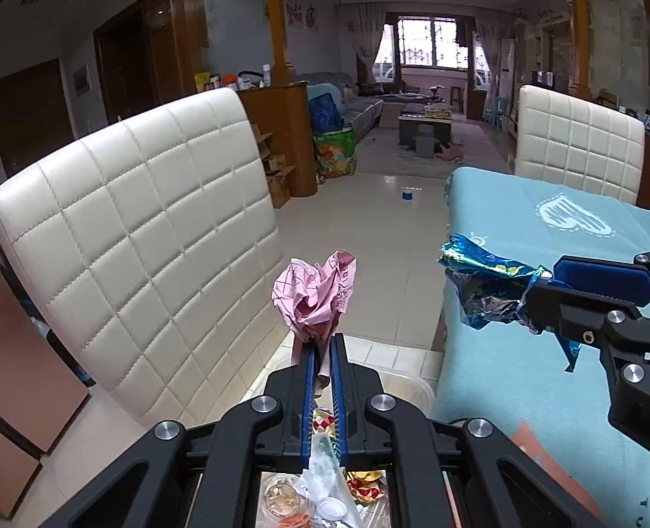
<question>does the spot at pixel (560, 307) exceed 20 centimetres in distance from the camera
Return a boolean.</question>
<answer>false</answer>
<question>Report the depth value at the spot at pixel (214, 24). Report lengths in cm. Round it. Write numbers in words.</question>
<answer>one hundred eighty-three centimetres</answer>
<question>Guess how far the spot at pixel (165, 65) is from the lens. Report lengths in cm. Round it. Write numbers in words.</question>
<answer>one hundred eighty-four centimetres</answer>
